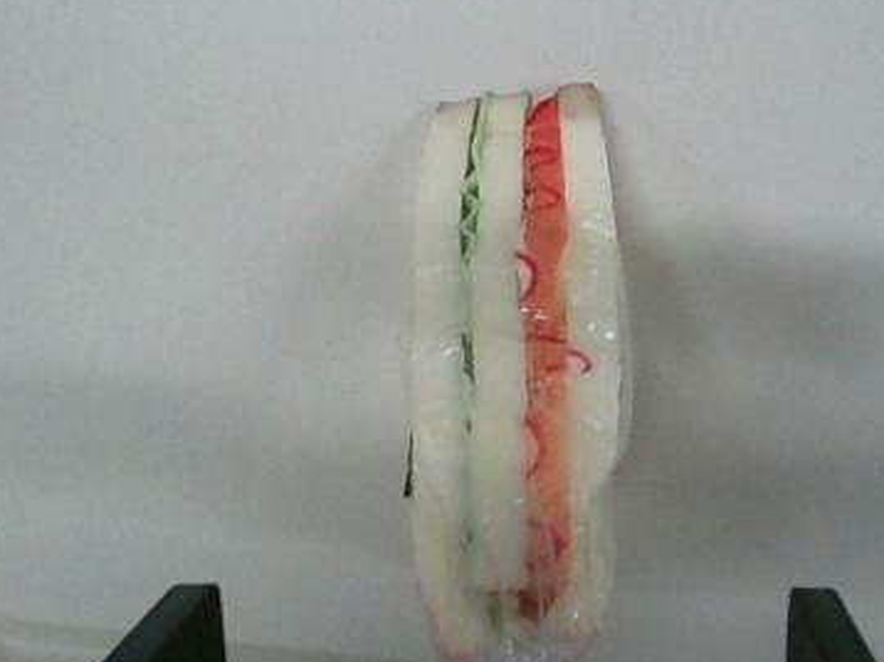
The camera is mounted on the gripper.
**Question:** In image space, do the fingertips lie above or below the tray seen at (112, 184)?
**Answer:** Below.

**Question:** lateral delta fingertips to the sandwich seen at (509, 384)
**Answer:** Left 0.004 meters.

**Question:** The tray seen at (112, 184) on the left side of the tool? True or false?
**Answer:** True.

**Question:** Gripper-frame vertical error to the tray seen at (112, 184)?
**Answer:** Up 0.065 meters.

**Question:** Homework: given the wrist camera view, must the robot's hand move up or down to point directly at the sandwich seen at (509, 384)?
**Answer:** Up.

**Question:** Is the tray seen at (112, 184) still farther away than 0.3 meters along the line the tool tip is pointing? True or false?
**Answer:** False.

